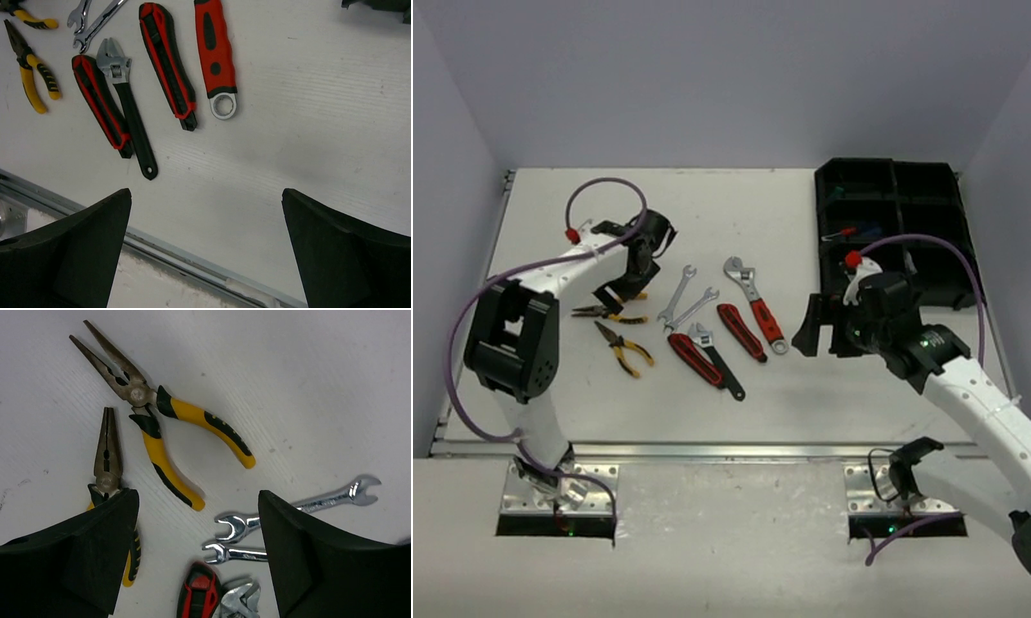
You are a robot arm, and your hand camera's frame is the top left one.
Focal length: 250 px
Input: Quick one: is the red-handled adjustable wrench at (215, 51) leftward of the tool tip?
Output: No.
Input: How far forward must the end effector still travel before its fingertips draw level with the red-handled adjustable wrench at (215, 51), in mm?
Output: Approximately 178 mm.
